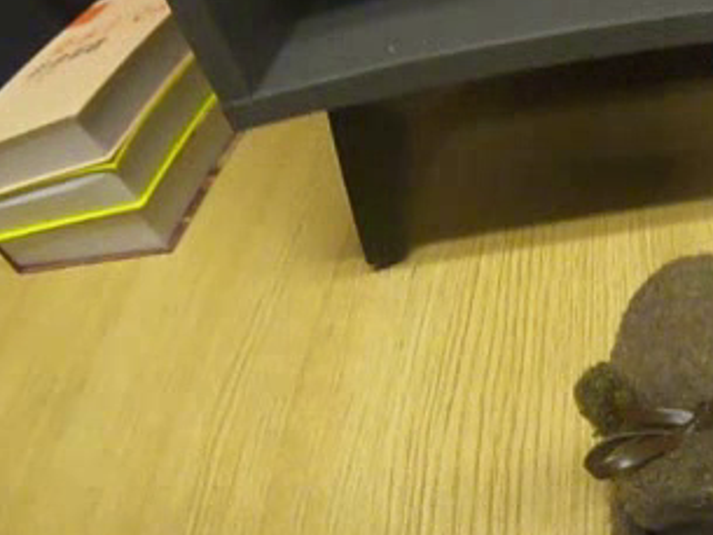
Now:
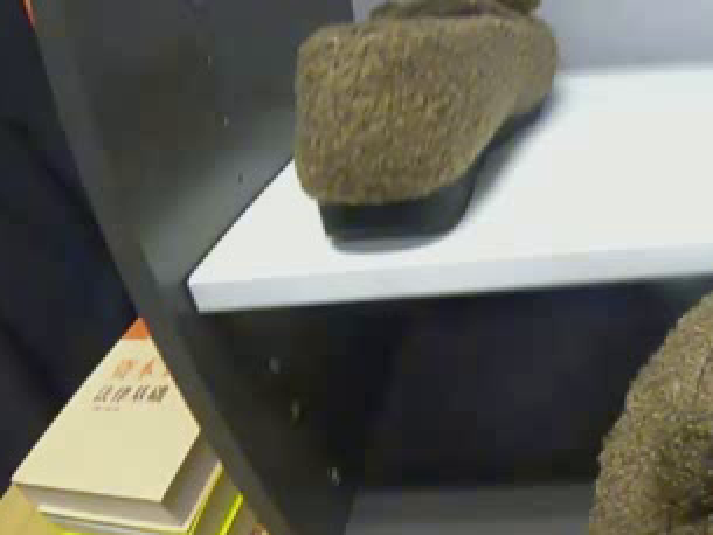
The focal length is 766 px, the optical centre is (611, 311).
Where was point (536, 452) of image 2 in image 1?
out of view
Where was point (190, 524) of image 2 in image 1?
[117, 154]
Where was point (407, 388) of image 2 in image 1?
out of view
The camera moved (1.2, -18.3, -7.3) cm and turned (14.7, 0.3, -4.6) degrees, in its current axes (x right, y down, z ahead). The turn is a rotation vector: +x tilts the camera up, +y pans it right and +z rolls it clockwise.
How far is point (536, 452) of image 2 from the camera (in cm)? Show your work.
Same point in image 1: out of view, so can't triangulate
Depth by eye ≈ 40.8 cm
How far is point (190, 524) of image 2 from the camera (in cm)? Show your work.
Same point in image 1: (117, 154)
Lens distortion: too large to triangulate
Depth by eye ≈ 42.1 cm
